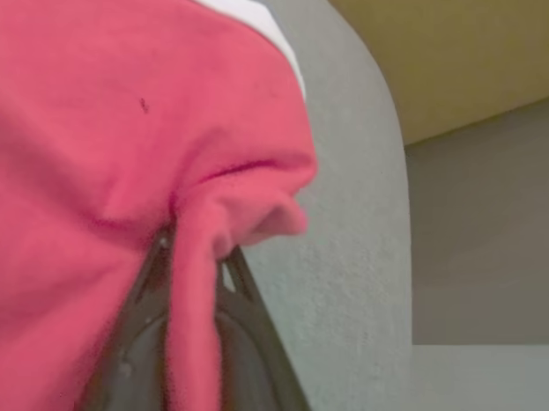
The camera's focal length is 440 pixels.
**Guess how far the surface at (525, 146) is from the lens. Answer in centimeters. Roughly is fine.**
about 51 centimeters

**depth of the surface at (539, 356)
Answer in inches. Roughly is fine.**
about 25 inches

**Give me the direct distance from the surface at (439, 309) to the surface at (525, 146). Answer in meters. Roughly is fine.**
about 0.21 meters

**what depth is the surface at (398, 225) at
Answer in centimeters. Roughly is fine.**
about 31 centimeters

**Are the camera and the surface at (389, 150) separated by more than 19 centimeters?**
yes

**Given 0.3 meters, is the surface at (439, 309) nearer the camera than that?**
no

